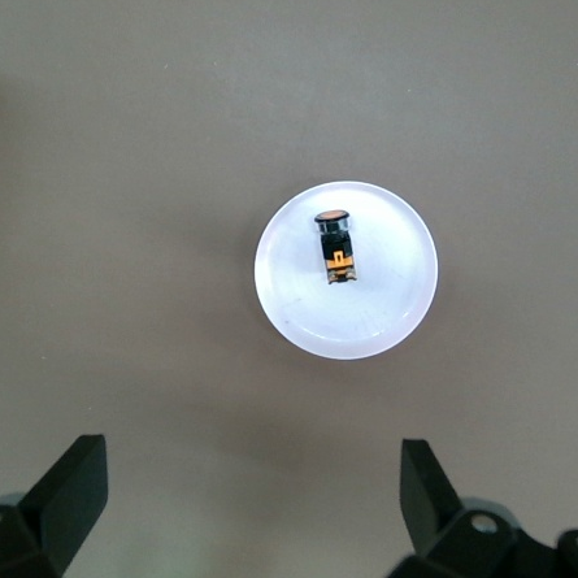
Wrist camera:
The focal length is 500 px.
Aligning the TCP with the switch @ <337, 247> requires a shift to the right.
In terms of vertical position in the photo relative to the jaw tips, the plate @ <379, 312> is further up.
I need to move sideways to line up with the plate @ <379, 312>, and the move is 11 centimetres right.
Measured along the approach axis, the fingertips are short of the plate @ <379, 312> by 37 centimetres.
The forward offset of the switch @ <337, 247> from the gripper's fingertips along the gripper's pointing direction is 33 centimetres.
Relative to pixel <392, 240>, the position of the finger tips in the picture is lower.
